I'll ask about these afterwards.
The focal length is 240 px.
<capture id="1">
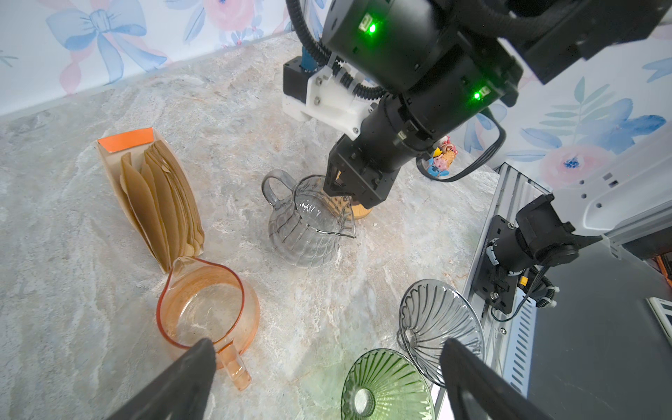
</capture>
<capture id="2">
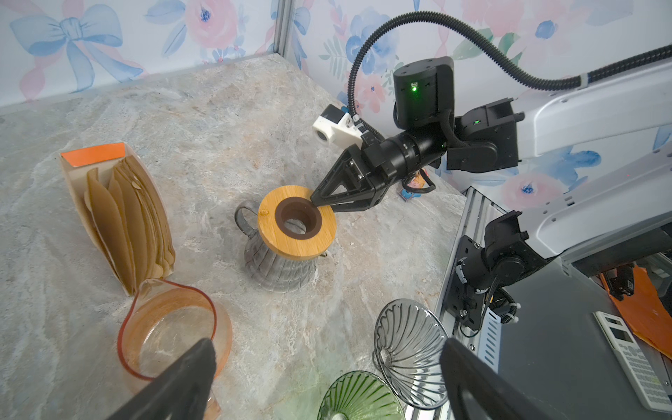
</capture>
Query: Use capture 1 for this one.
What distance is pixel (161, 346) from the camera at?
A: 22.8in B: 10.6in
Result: B: 10.6in
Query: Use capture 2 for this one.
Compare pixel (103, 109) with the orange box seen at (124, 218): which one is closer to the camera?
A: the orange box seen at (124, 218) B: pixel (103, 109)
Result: A: the orange box seen at (124, 218)
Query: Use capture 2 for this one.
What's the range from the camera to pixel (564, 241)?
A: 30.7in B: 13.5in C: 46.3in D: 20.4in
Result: B: 13.5in
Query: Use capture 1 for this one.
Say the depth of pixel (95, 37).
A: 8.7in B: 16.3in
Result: B: 16.3in
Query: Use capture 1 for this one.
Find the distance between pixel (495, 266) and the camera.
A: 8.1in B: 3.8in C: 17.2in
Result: C: 17.2in
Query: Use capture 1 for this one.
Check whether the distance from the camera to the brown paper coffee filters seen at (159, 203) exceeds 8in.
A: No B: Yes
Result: B: Yes
